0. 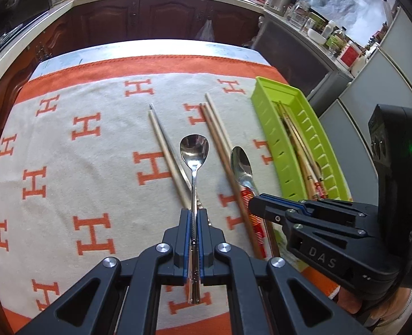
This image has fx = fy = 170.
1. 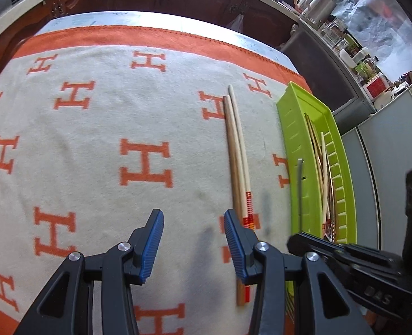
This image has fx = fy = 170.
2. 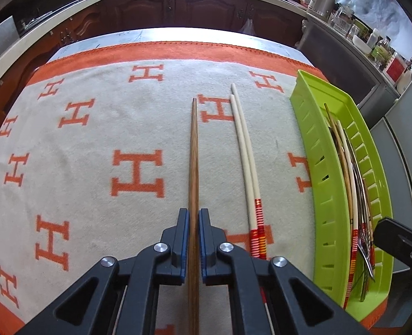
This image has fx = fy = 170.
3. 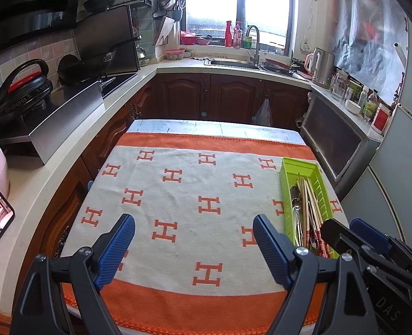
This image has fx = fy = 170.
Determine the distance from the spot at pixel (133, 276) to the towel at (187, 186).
Around 9.2 inches.
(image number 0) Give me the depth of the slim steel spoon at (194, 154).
The slim steel spoon at (194, 154) sits about 6.1 inches away.
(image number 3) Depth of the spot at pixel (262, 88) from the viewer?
40.8 inches, roughly.
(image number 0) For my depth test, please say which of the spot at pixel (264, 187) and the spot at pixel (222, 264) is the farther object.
The spot at pixel (264, 187) lies farther out.
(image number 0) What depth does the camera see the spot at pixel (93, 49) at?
It's 11.3 inches away.
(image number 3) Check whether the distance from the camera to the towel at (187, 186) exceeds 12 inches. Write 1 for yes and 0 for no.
1
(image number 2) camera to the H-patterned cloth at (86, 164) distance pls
The depth is 5.3 inches.
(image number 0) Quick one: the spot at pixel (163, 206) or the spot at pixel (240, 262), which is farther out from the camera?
The spot at pixel (163, 206) is the more distant one.
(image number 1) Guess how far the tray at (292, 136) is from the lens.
I'd say 8.3 inches.
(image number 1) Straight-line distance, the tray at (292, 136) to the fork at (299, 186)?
It's about 2.8 inches.
